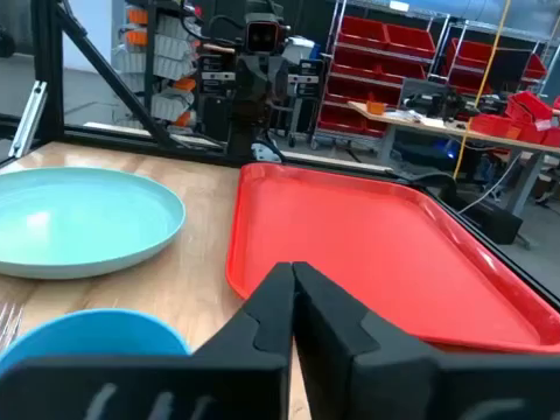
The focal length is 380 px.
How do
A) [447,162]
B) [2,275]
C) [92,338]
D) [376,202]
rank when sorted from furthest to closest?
[447,162], [376,202], [2,275], [92,338]

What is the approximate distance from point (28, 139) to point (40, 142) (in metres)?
0.055

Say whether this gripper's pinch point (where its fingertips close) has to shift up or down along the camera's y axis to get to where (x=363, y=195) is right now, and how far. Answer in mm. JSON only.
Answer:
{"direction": "up", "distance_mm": 46}

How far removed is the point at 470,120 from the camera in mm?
2572

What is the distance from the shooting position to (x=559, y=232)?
3325 mm

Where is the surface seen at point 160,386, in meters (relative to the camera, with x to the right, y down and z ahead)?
(-0.011, 0.017, 0.035)

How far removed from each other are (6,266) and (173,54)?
271.6cm

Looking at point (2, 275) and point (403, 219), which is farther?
point (403, 219)

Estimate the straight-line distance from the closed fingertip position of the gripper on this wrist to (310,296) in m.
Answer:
0.028

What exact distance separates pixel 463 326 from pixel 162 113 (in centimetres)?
296.1

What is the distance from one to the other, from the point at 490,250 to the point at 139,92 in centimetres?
278.5

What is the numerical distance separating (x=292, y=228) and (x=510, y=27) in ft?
17.970

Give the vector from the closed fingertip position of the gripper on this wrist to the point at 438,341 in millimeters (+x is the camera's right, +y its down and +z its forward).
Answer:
(133, 94, 222)

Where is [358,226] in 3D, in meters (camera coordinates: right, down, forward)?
(0.116, 0.025, 0.570)

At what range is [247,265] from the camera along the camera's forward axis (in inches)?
16.23

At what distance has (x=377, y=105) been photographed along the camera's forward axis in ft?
8.677

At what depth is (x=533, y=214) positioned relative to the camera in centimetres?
367.1

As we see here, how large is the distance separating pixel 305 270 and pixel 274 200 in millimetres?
506

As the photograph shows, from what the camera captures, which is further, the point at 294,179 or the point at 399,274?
the point at 294,179

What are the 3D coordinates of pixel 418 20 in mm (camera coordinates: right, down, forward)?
(1481, -2043, 4163)

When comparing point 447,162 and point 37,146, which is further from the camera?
point 447,162

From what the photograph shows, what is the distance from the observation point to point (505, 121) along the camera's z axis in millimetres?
2476

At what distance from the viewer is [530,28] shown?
4.709 m

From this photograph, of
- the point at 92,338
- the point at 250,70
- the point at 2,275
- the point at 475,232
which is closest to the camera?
the point at 92,338

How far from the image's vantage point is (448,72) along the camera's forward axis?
4.086 meters

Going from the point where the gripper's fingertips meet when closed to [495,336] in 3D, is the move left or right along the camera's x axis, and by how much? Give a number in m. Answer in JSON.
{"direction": "right", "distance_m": 0.209}

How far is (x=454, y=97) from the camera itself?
2.629 meters
